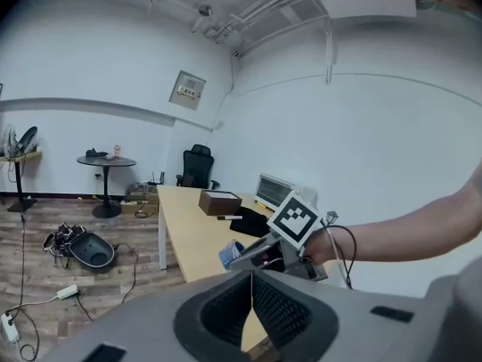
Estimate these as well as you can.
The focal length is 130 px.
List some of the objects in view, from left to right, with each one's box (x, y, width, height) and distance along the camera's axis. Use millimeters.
- black office chair: [176, 144, 44, 46], 2080 mm
- brown wooden box: [199, 190, 42, 26], 638 mm
- blue cup: [218, 240, 27, 31], 281 mm
- black cloth: [230, 207, 40, 30], 685 mm

